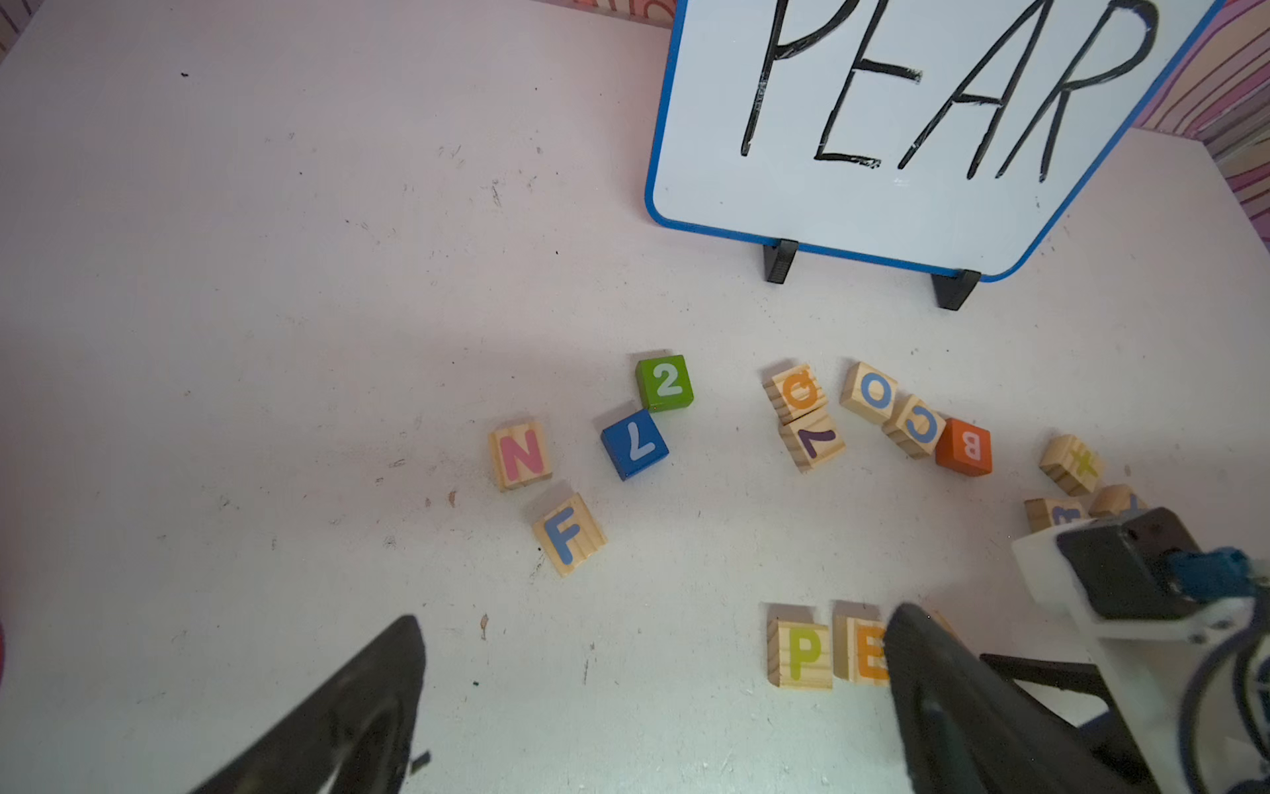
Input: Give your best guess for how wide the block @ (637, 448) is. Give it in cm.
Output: ~3.1 cm
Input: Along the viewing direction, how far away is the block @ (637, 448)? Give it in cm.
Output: ~25.5 cm
